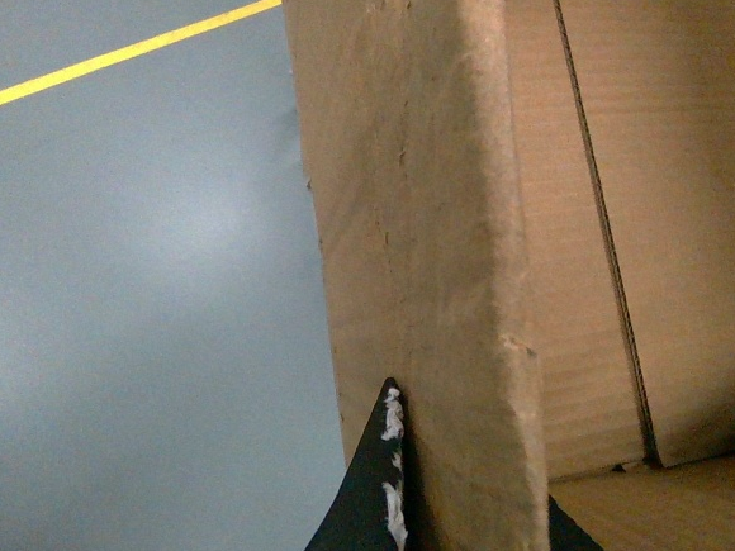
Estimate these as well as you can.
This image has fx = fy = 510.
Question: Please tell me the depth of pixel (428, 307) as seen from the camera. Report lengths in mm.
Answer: approximately 72 mm

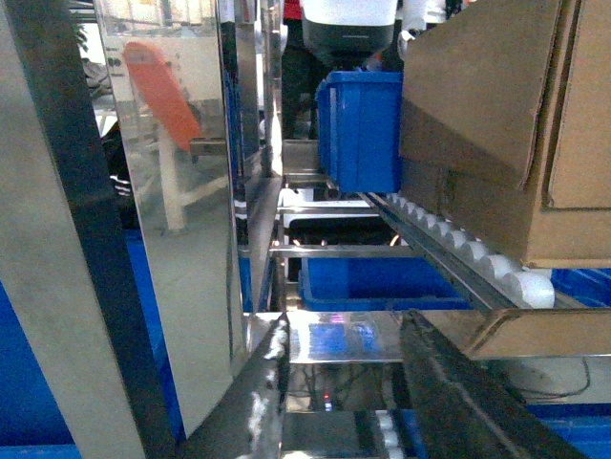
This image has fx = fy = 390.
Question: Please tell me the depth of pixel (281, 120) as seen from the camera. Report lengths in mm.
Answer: approximately 856 mm

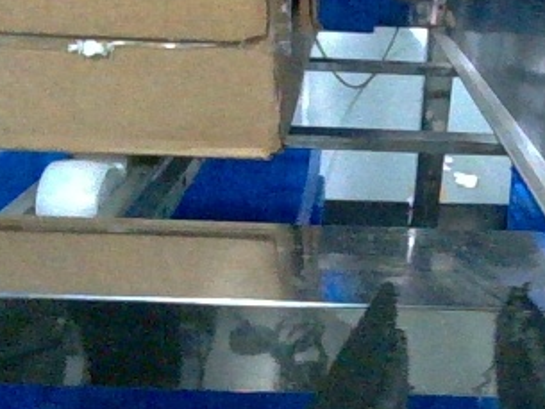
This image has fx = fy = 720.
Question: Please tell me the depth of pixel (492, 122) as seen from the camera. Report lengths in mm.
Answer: approximately 494 mm

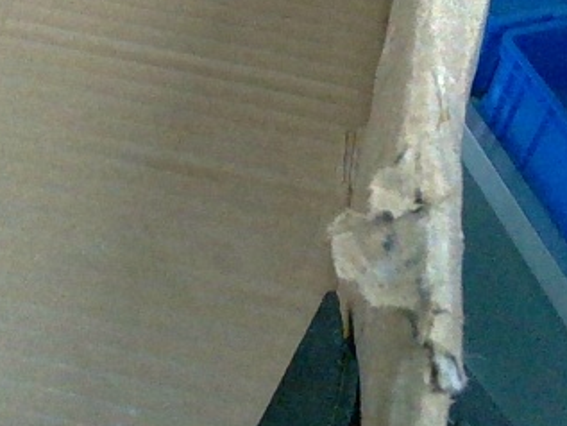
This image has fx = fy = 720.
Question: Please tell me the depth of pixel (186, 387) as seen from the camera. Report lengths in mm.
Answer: approximately 241 mm

